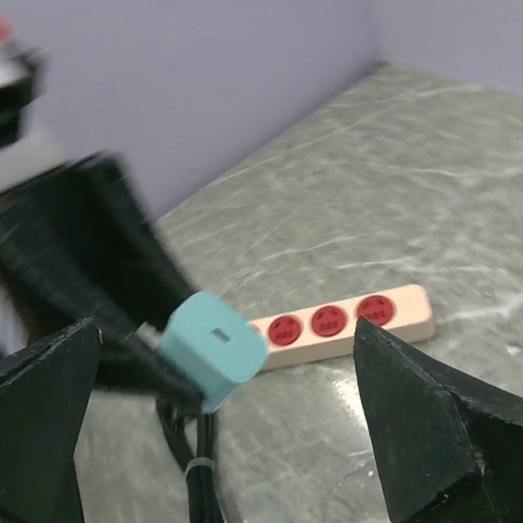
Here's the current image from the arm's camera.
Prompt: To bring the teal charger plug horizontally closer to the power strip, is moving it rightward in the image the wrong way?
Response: no

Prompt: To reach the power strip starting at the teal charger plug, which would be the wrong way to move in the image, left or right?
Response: left

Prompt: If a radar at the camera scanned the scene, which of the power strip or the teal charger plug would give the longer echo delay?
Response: the power strip

